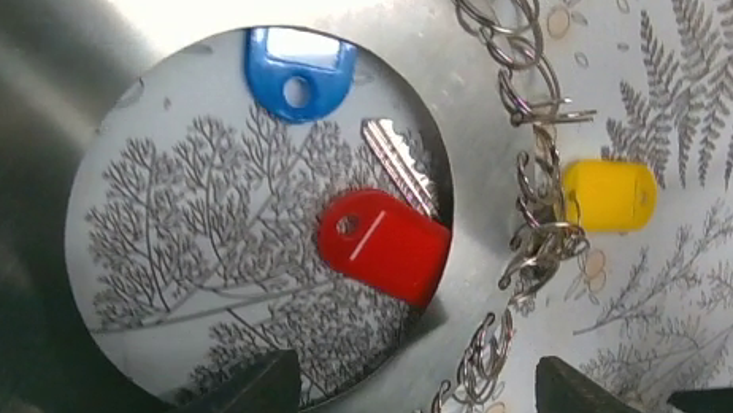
- breadth of the red key at 376,239: 2.1 centimetres
- the yellow key at 610,194 distance to camera: 19.2 centimetres
- the red key at 376,239 camera range: 15.0 centimetres
- Euclidean distance the yellow key at 610,194 to the red key at 376,239: 8.2 centimetres
